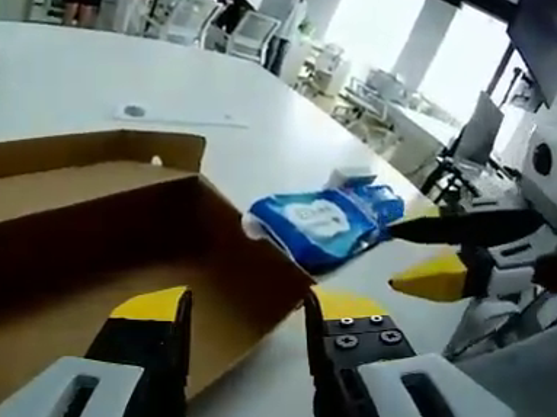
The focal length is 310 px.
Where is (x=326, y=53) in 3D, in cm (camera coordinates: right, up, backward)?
(79.8, 239.9, -434.0)

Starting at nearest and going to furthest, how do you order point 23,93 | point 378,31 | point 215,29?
point 23,93
point 215,29
point 378,31

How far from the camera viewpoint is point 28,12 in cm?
175.5

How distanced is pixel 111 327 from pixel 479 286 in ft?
0.639

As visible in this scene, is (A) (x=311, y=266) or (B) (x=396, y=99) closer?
(A) (x=311, y=266)

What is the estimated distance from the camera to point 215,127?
22.85 inches

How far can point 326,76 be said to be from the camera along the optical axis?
4.438 meters

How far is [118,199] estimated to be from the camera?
0.738 ft

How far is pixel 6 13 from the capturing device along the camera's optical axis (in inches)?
60.32

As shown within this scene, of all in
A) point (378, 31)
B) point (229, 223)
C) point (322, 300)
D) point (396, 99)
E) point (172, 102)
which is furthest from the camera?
point (378, 31)

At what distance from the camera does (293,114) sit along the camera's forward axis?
854mm

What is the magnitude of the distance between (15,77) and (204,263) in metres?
0.511

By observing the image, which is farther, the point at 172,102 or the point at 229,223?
the point at 172,102

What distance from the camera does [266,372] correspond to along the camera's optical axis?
0.256 m

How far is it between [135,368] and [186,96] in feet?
2.179

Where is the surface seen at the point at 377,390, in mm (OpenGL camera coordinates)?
(22, -41, -57)

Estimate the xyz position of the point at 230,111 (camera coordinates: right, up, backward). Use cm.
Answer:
(-11.0, 22.3, -67.5)

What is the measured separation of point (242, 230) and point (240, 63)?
100.7cm

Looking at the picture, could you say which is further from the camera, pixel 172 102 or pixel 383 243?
pixel 172 102

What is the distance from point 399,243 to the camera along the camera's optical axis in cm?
53.6

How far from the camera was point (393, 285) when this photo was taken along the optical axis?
0.182m

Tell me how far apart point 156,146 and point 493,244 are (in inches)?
13.74

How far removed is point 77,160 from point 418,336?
492 millimetres
